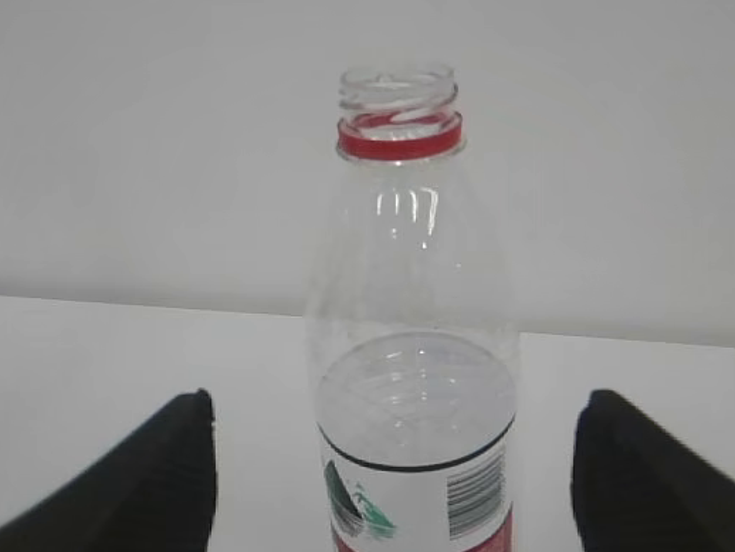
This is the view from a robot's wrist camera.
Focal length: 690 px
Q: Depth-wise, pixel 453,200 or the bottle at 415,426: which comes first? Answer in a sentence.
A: Of pixel 453,200 and the bottle at 415,426, the lower depth value goes to the bottle at 415,426.
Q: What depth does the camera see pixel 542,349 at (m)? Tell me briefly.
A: The z-distance from the camera to pixel 542,349 is 0.434 m.
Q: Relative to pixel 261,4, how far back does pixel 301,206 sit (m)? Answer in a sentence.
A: Pixel 301,206 sits deeper in the scene than pixel 261,4, by 0.062 m.
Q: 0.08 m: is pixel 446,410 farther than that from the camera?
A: Yep
